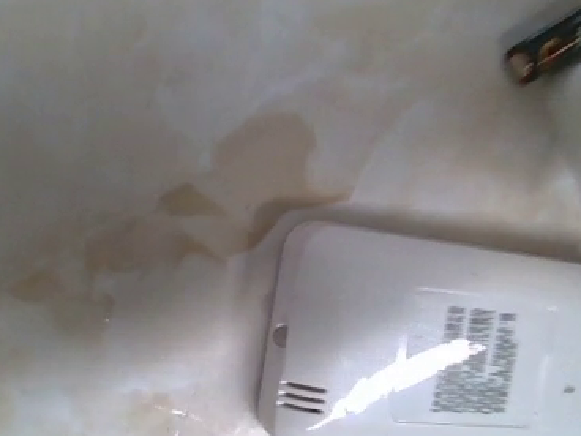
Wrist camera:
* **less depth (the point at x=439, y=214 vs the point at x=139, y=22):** the point at x=139, y=22
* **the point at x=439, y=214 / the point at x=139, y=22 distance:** 0.086 m
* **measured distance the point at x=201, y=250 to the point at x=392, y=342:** 0.048 m
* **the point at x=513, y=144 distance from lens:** 0.169 m
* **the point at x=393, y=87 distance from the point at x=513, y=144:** 0.039 m
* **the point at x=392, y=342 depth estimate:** 0.140 m
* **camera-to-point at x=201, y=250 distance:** 0.142 m
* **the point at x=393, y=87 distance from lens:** 0.156 m
